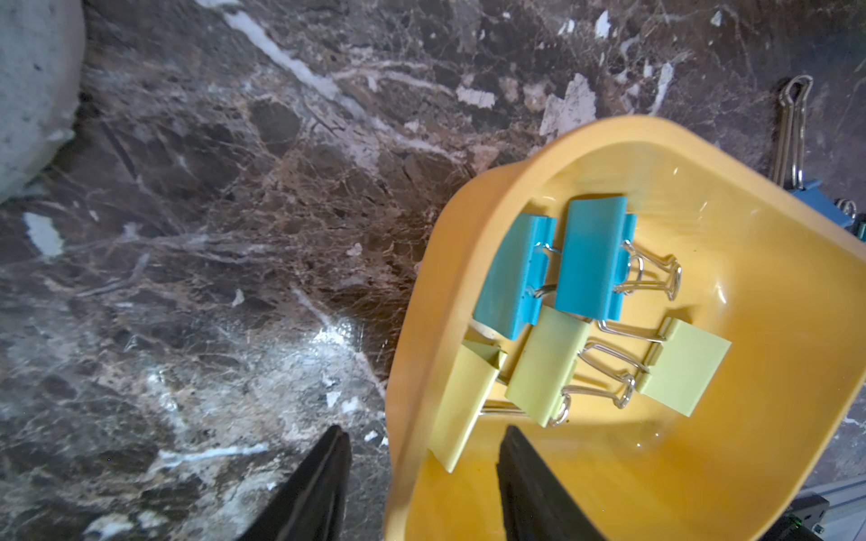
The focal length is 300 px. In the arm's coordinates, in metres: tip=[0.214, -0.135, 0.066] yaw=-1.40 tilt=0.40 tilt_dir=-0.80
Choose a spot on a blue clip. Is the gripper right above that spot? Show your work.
Blue clip: pixel (509, 303)
Spot straight below the gripper: (388, 353)
Offset right in the picture ≈ 0.048 m
Offset up in the picture ≈ 0.027 m
Picture right, in the arm's axes = (cos(yaw), sin(yaw)) = (cos(-1.40), sin(-1.40)) = (0.170, -0.985)
Picture up, in the arm's axes = (-sin(yaw), cos(yaw)) = (0.985, 0.170)
Move = offset right × picture right + offset up × picture up = 0.048 × (0.170, -0.985) + 0.027 × (0.985, 0.170) = (0.035, -0.043) m
New position = tip + move = (0.214, -0.135) + (0.035, -0.043) = (0.249, -0.178) m
Distance to move = √(0.035² + (-0.043)²) = 0.055 m
Lined up (within 0.02 m)? 0.055 ≥ 0.02, so no
